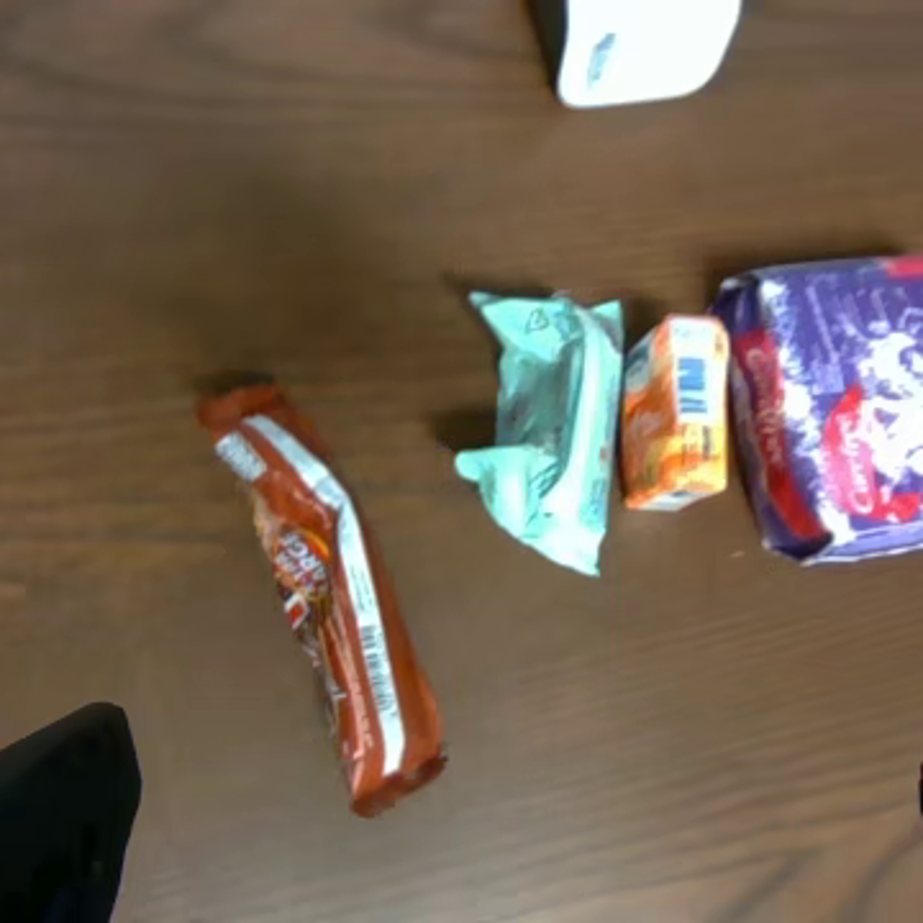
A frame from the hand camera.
Input: Distance of the teal packet @ (x=544, y=473) from the lens? Roughly is fine. Spell it out.
Output: three hundred twenty-six millimetres
Input: How far apart are the fingertips and the small orange packet @ (x=675, y=411)? Roughly is fine. Spell it out.
Output: two hundred fifty-two millimetres
Input: right of the claw: the brown snack bar?
Output: no
Input: Is the brown snack bar beyond where the jaws end up after a 90 millimetres advance along their pointing direction?
Output: yes
Input: How far apart sideways are the gripper tips and the teal packet @ (x=544, y=473), and in what direction? Roughly is fine. Spell it out.
Output: eight millimetres right
